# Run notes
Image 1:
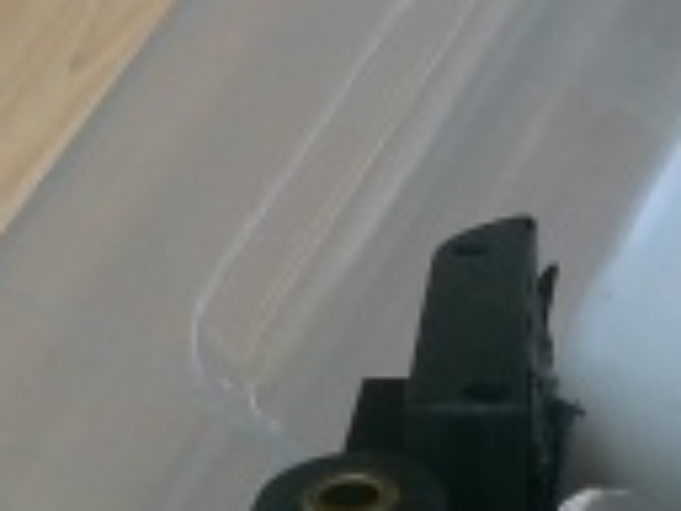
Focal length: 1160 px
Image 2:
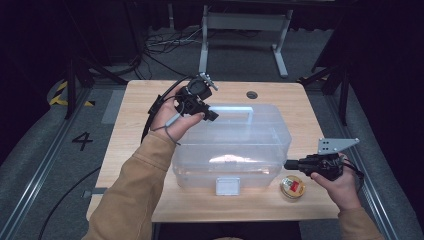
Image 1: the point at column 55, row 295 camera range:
349 mm
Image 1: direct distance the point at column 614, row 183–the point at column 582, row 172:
10 mm
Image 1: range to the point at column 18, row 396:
340 mm
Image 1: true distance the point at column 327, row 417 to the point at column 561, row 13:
145 mm
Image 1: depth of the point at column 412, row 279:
334 mm
